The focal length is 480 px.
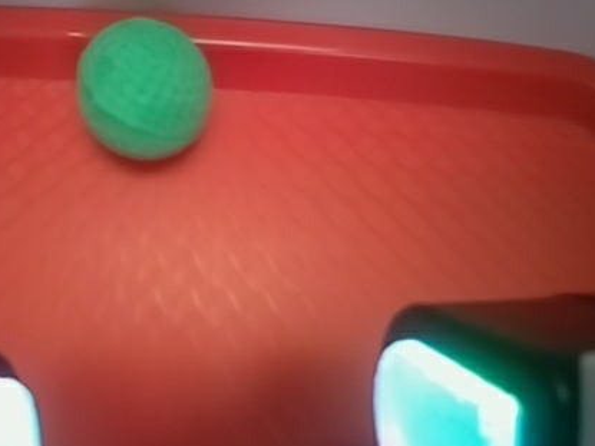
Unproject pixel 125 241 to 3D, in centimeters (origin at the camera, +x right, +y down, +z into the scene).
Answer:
(-5.3, 0.6, 14.2)

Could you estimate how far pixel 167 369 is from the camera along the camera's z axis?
0.14 m

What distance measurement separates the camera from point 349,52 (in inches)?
6.58

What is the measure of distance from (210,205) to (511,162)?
111 millimetres

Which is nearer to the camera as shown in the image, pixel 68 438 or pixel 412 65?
pixel 68 438

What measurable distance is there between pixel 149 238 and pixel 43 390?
0.179 ft

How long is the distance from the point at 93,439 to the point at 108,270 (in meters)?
0.05

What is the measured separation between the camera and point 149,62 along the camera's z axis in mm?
121

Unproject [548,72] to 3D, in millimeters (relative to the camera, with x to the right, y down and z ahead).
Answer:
(94, -56, 186)

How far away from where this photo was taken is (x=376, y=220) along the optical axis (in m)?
0.17

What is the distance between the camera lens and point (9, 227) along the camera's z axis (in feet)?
0.44

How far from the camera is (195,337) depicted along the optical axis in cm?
14.1

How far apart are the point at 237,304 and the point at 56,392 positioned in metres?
0.06

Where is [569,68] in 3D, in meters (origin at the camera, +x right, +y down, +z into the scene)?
(0.104, -0.059, 0.190)

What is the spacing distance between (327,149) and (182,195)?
53mm

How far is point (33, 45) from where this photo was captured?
0.14 metres

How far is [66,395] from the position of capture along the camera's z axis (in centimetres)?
12.8

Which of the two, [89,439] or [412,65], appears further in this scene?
[412,65]

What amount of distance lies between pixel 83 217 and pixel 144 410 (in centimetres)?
6.2

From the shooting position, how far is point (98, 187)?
144 mm
